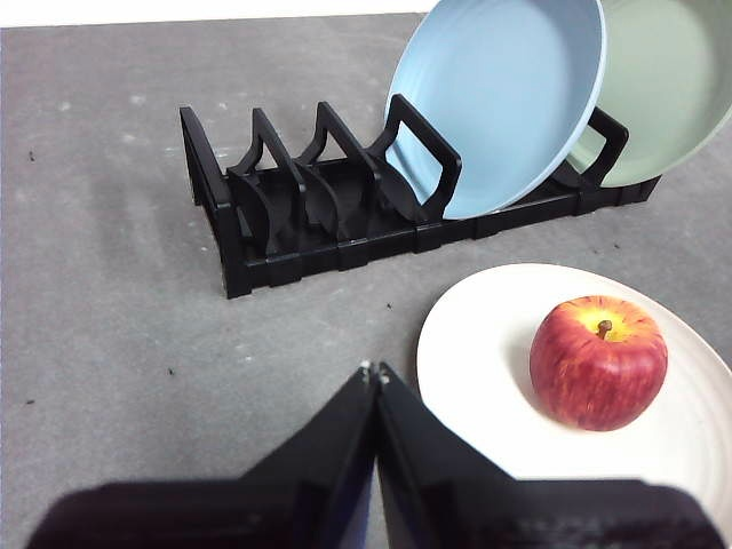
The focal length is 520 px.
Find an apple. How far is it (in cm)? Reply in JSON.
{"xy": [598, 359], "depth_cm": 27.1}
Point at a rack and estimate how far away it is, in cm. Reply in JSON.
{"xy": [301, 217], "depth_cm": 34.7}
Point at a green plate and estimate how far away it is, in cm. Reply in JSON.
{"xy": [667, 86], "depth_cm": 45.3}
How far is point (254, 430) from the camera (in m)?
0.289
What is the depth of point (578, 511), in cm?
5.3
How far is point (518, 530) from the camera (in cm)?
5.1
